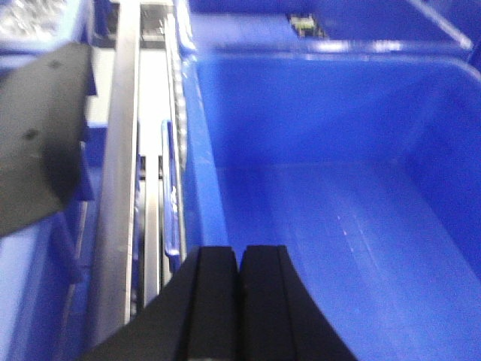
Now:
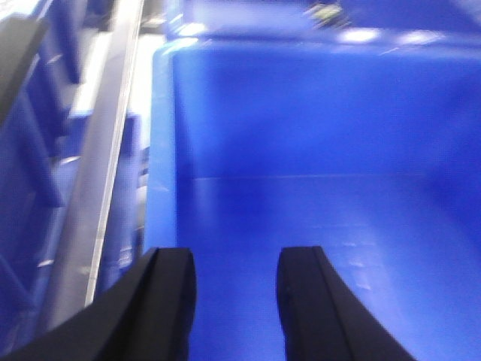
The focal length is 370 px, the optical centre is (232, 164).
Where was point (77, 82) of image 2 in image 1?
[94, 95]
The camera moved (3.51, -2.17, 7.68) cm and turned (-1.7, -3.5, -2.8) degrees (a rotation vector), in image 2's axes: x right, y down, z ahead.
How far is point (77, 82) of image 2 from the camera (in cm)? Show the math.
Same point in image 1: (94, 95)
Lens distortion: small
With the camera's turn undone = (94, 95) rotated by (1.7, 3.5, 2.8) degrees = (122, 79)
Parallax in x = 122 − 77 = 45 px
Pixels from centre = 122 − 232 = -110 px
Depth = (focal length × move right − pixels from centre × move ahead) / parallax = (370 × 3.51 − (-110) × 7.68) / 45 = (1298.7 − (-844.8)) / 45 = 2143.5 / 45 = 47.6 cm
